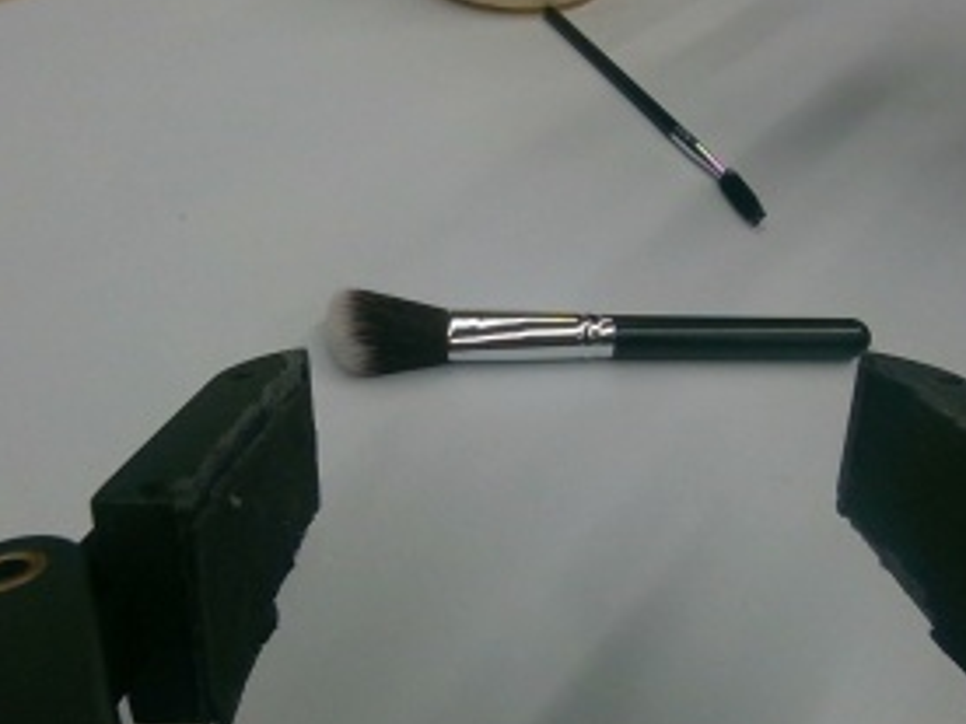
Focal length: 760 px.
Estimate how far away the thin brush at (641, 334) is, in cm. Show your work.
True span ≈ 15.7 cm
Edges: (327, 334), (869, 334)
Span in the image = 869 - 327 = 542 px
Distance = focal length * true span / span in the image = 760 * 15.7 / 542 = 22.0 cm
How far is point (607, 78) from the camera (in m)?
0.324
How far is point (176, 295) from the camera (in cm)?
23.2
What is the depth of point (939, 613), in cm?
8.2
